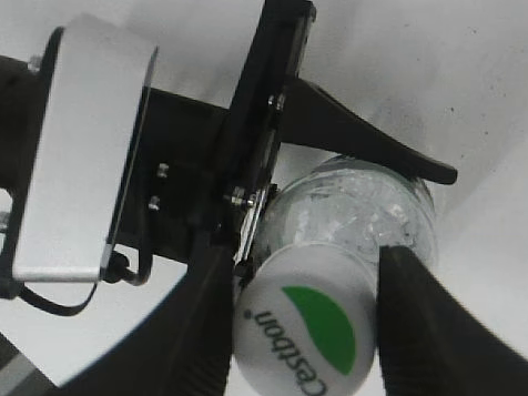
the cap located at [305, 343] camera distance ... 4.1 in.
